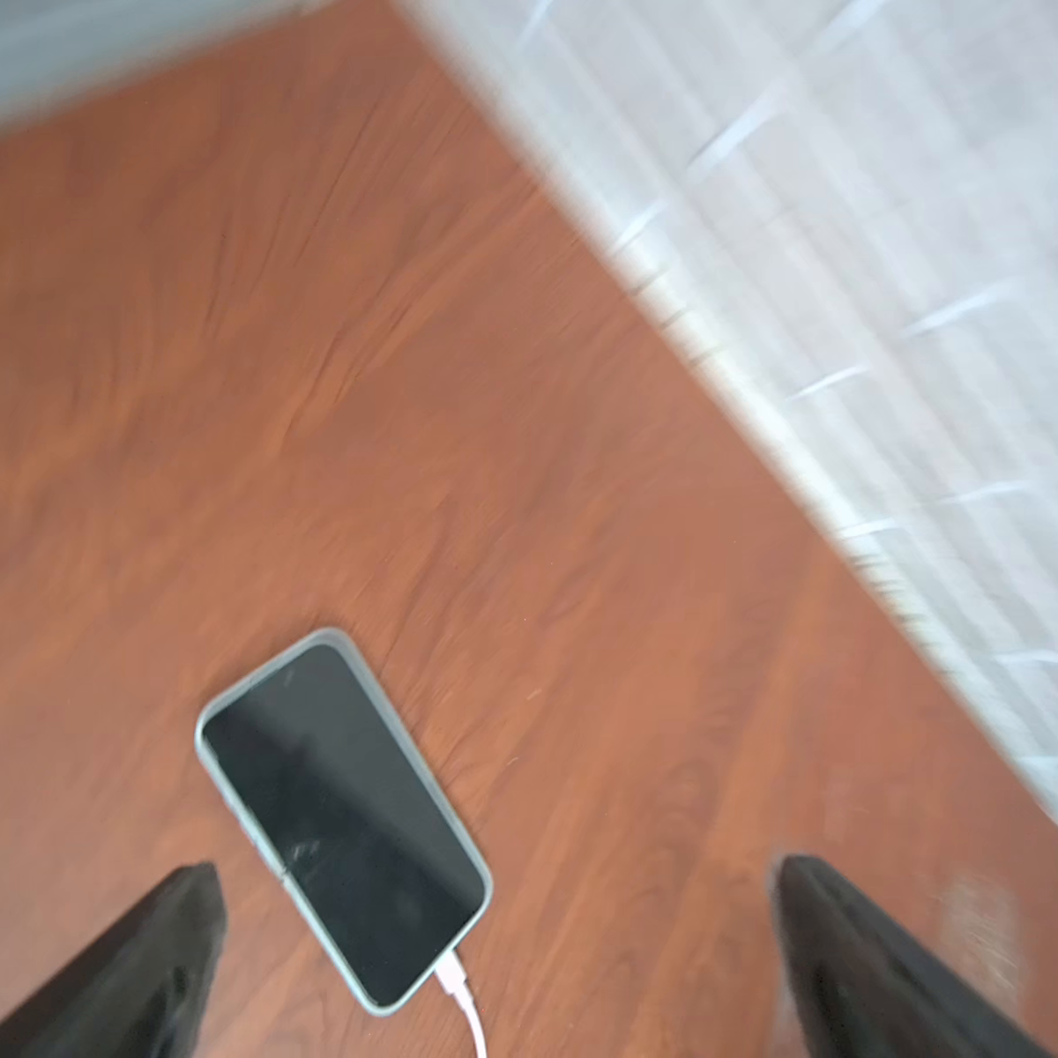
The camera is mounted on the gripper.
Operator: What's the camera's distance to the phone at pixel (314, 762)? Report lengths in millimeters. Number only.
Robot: 269
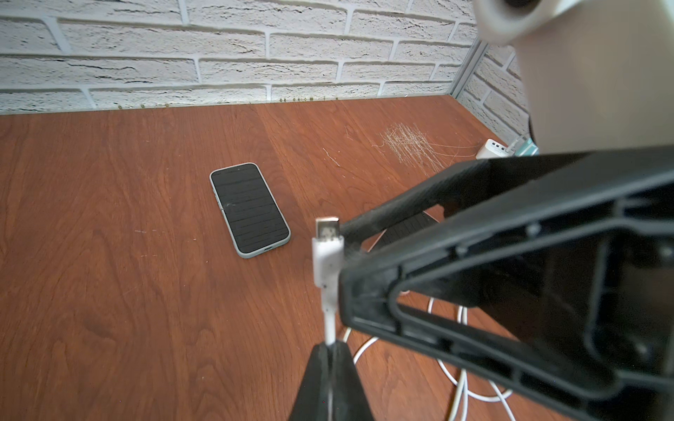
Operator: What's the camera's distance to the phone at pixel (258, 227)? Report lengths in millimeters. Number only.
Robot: 321
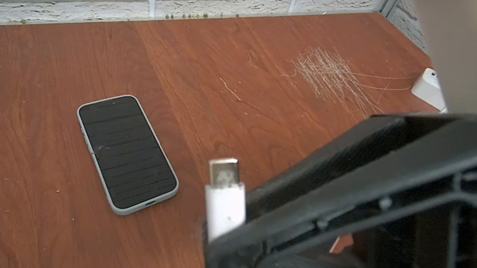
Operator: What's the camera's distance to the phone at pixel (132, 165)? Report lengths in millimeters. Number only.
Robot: 333
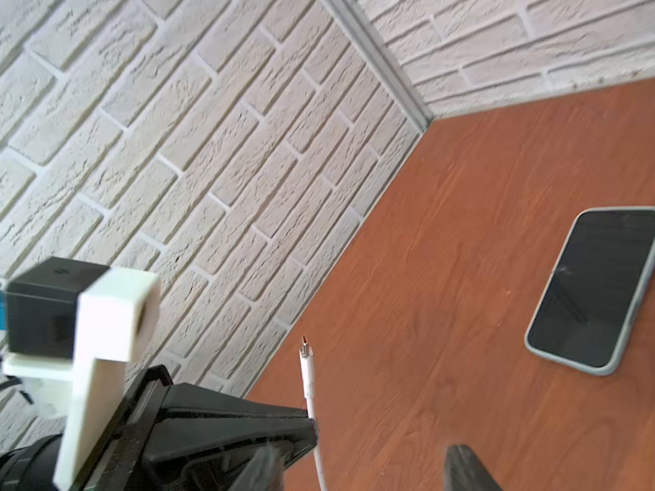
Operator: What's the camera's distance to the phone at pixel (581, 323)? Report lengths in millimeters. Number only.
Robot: 306
